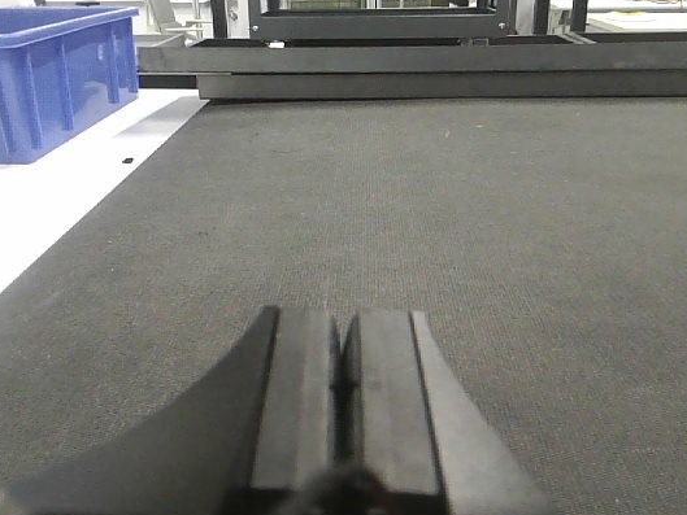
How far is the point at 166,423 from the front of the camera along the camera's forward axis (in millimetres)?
82

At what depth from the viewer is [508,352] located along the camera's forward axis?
0.367 meters

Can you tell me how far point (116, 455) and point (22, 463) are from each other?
25.5 centimetres

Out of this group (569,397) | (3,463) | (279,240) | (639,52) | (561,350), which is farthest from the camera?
(639,52)

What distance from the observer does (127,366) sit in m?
0.361

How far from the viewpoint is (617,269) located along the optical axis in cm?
46.0

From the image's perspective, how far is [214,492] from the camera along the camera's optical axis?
0.065m

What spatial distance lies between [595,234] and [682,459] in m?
0.254

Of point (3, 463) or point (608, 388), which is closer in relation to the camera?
point (3, 463)

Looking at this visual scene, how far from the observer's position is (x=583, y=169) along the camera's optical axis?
0.668m

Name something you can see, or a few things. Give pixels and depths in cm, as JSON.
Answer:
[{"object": "dark mat", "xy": [513, 219], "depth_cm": 54.7}, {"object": "blue bin", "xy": [20, 77], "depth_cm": 78.2}]

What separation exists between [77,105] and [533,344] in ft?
2.570

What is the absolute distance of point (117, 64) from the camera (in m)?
1.055

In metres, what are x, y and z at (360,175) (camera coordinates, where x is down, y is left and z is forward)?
(-0.086, -0.018, 0.664)

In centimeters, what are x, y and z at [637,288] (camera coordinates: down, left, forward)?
(2.0, -19.4, 43.3)

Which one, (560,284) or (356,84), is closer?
(560,284)

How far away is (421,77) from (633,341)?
0.688 metres

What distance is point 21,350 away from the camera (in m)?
0.377
